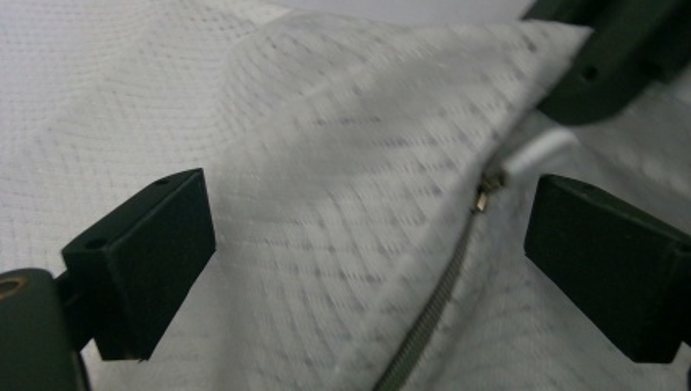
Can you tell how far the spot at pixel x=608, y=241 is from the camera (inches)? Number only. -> 3
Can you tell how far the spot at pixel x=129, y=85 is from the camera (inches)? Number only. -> 7
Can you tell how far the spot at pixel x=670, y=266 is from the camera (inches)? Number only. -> 2
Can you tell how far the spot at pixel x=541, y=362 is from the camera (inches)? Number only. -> 4
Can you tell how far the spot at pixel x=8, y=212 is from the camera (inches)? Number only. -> 6
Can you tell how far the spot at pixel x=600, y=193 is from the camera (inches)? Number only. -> 3
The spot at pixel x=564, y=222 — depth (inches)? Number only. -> 3
